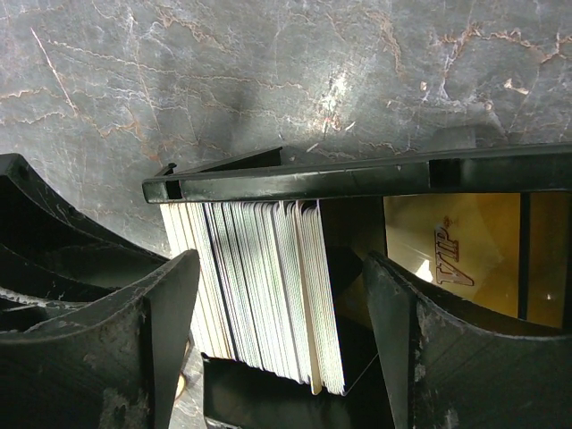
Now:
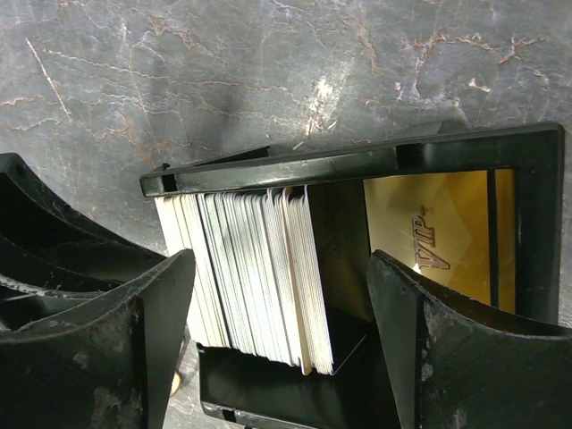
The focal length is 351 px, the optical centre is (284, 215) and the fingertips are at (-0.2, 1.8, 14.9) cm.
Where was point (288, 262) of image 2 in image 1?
[300, 275]
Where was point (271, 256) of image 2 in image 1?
[281, 269]
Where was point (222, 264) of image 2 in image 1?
[229, 275]
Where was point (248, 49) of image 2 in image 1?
[261, 43]
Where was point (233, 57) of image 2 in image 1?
[245, 51]
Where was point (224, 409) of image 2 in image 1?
[228, 427]
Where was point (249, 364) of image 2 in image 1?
[256, 377]
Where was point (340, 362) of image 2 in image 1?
[352, 382]
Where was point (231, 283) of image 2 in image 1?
[238, 294]
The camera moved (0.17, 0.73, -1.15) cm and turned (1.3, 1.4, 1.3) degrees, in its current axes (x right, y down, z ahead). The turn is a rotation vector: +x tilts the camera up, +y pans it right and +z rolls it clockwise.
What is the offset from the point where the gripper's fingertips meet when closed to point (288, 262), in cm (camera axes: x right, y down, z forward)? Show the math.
In image 1: (300, 275)
Lens distortion: small
With the camera's turn undone = (300, 275) rotated by (-1.3, -1.4, -1.3) degrees = (293, 283)
Disparity in y = 283 - 262 = 21 px
Pixels from centre = 283 - 215 = 68 px
Depth = (focal length * move down - pixels from centre * move ahead) / disparity = (351 * 0.73 - 68 * (-1.15)) / 21 = (256.23 - (-78.2)) / 21 = 334.43 / 21 = 15.9 cm
Right of the camera = (x - centre x) * depth / focal length = (288 - 284) * 15.9 / 351 = 0.2 cm
Down from the camera = (y - centre y) * depth / focal length = (262 - 215) * 15.9 / 351 = 2.1 cm
From the fingertips = (right, down, depth) - fingertips = (0.2, 2.1, 15.9) - (-0.2, 1.8, 14.9) = (0.4, 0.3, 1.0) cm
Would the fingertips close on that exact spot? yes
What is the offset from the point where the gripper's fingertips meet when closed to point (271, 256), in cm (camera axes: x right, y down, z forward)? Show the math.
In image 1: (281, 269)
Lens distortion: small
With the camera's turn undone = (281, 269) rotated by (-1.3, -1.4, -1.3) degrees = (274, 277)
Disparity in y = 277 - 256 = 21 px
Pixels from centre = 277 - 215 = 62 px
Depth = (focal length * move down - pixels from centre * move ahead) / disparity = (351 * 0.73 - 62 * (-1.15)) / 21 = (256.23 - (-71.3)) / 21 = 327.53 / 21 = 15.6 cm
Right of the camera = (x - centre x) * depth / focal length = (271 - 284) * 15.6 / 351 = -0.6 cm
Down from the camera = (y - centre y) * depth / focal length = (256 - 215) * 15.6 / 351 = 1.8 cm
From the fingertips = (right, down, depth) - fingertips = (-0.6, 1.8, 15.6) - (-0.2, 1.8, 14.9) = (-0.4, 0.0, 0.7) cm
Would the fingertips close on that exact spot? yes
